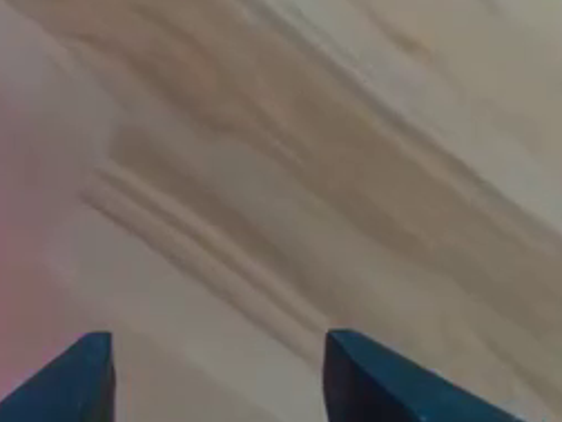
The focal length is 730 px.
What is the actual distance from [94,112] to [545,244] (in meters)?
0.121

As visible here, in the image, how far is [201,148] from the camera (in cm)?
16.6

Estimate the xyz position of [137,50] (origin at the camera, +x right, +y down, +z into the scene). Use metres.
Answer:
(-0.032, -0.036, 0.160)

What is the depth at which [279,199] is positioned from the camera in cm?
17.4

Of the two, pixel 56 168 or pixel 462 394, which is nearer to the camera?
pixel 462 394

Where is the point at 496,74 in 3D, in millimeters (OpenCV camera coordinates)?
(53, -34, 195)

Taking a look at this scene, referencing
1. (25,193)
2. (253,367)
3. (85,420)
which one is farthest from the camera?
(253,367)

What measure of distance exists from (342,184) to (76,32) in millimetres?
72

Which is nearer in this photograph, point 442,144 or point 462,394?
point 462,394

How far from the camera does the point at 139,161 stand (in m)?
0.161

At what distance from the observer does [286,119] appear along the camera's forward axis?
17.4cm

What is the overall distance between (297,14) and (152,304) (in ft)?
0.248

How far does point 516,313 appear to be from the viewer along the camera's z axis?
0.199 metres

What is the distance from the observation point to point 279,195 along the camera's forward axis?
17.4cm

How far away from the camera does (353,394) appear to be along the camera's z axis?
0.095 metres

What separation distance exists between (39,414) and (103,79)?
99mm

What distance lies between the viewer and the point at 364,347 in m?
0.102

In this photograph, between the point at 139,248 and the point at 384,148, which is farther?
the point at 384,148

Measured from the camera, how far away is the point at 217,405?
16.9 cm

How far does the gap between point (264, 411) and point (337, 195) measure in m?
0.055

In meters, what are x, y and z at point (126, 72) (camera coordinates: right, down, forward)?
(-0.035, -0.031, 0.159)

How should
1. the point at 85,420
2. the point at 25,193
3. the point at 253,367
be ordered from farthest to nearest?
the point at 253,367 → the point at 25,193 → the point at 85,420
